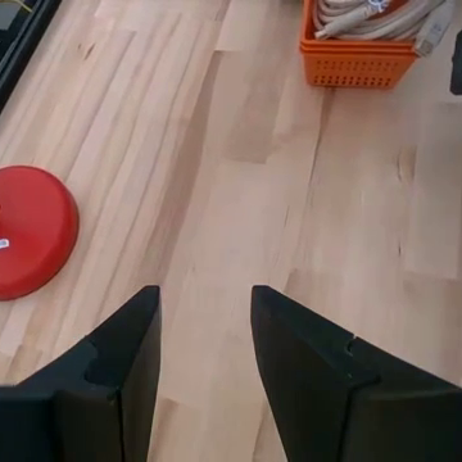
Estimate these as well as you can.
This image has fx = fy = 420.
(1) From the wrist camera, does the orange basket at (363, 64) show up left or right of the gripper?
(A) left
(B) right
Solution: (B)
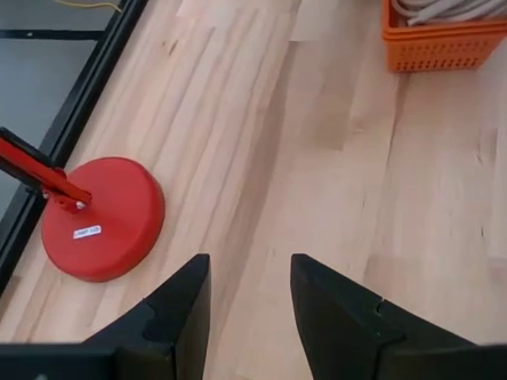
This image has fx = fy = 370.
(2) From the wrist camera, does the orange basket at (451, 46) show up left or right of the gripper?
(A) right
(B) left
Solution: (A)
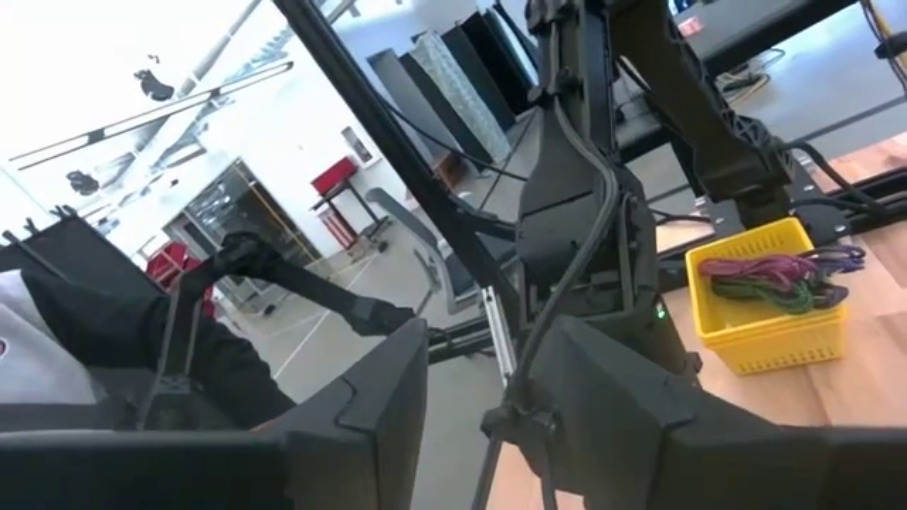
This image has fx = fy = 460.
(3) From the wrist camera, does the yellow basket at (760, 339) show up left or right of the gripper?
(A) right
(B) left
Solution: (A)
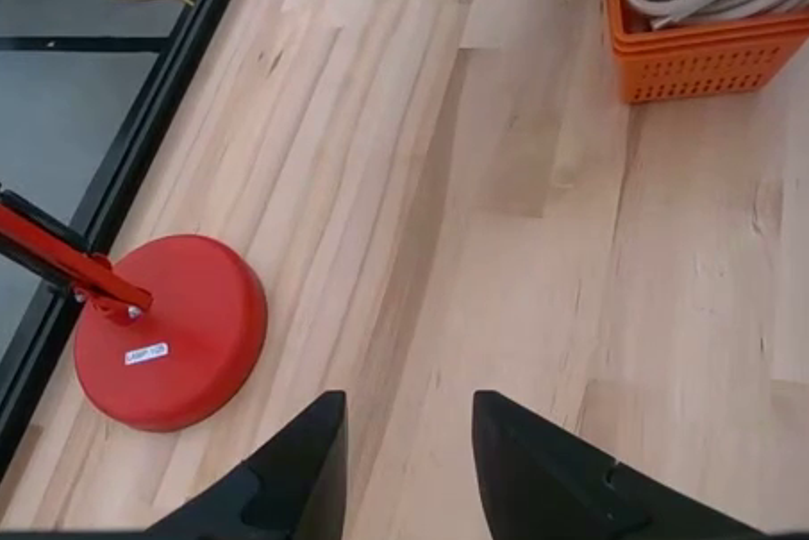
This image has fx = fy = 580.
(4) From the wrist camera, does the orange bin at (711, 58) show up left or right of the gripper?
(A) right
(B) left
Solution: (A)
